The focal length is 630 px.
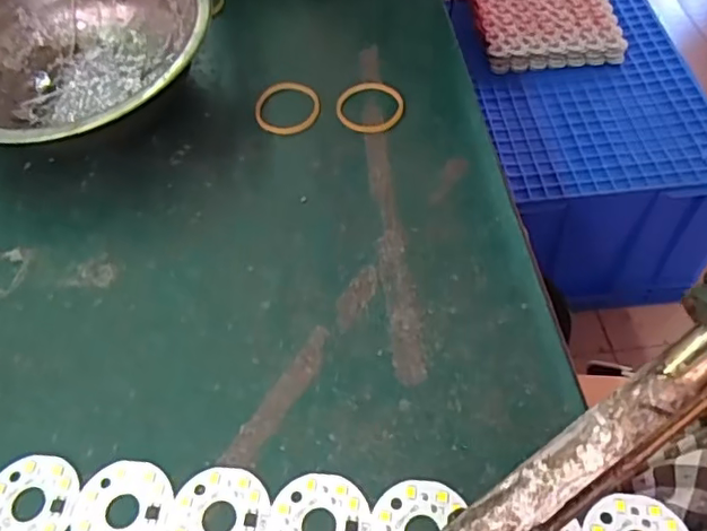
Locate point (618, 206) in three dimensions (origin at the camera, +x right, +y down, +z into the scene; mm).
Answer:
(370, -83, 881)

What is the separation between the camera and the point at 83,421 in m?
0.215

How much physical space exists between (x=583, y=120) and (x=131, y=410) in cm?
90.6

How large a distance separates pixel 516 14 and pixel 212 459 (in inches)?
40.63

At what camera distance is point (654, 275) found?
3.353 ft

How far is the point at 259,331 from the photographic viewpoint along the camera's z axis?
0.758 ft

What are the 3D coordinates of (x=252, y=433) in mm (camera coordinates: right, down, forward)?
(-34, 56, 209)

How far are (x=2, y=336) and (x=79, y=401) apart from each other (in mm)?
45

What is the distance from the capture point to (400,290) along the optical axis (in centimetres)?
23.8

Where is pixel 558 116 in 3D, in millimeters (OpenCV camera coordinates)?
(317, -230, 976)

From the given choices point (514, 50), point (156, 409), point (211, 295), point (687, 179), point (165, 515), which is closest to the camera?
point (165, 515)

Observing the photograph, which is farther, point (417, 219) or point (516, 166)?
point (516, 166)

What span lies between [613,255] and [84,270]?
2.882 ft

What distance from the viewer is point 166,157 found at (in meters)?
0.289

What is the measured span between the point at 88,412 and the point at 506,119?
0.875 metres

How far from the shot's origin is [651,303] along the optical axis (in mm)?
1068

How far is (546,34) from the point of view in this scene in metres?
1.032

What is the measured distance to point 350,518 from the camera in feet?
0.625

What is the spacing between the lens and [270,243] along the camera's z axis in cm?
25.4

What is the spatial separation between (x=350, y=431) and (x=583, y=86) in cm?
94.8

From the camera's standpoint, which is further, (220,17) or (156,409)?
(220,17)

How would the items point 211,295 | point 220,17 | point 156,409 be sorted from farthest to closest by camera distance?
point 220,17 > point 211,295 > point 156,409

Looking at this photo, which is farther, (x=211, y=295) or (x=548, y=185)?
(x=548, y=185)
